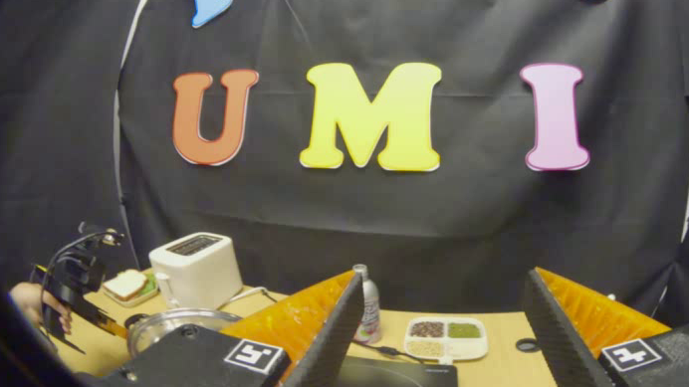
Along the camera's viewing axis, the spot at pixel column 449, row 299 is 789 millimetres out.
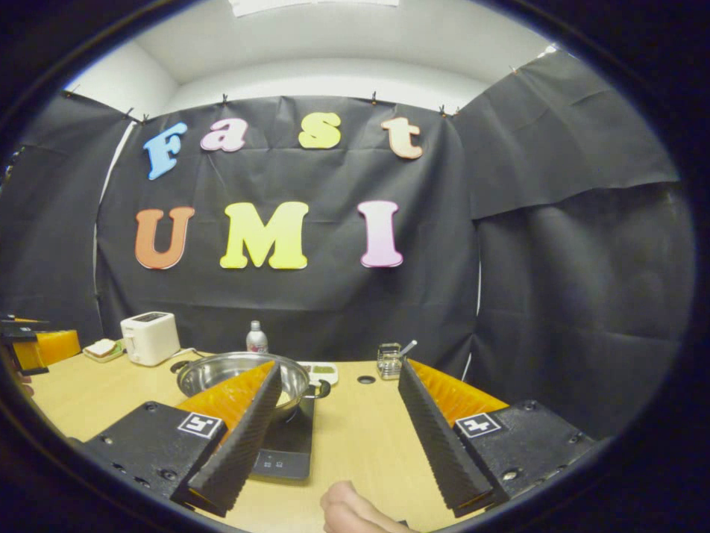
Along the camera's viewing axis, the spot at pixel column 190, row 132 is 867 millimetres out.
